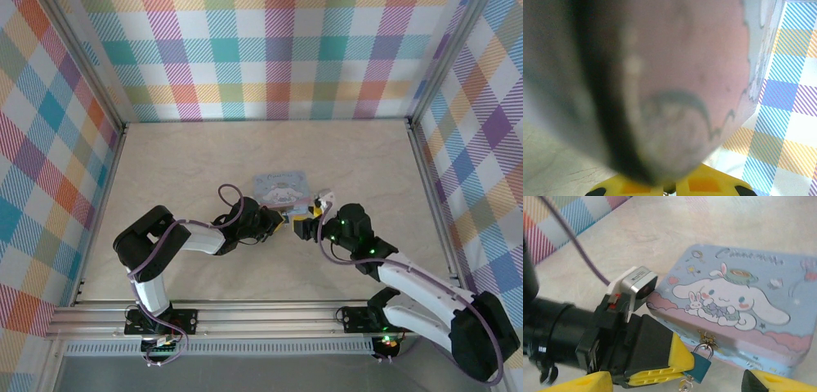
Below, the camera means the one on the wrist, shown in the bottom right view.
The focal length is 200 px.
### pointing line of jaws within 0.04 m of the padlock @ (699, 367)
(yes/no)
No

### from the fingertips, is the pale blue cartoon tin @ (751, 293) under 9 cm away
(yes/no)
No

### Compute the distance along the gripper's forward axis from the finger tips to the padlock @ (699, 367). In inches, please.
Roughly 3.3 in.

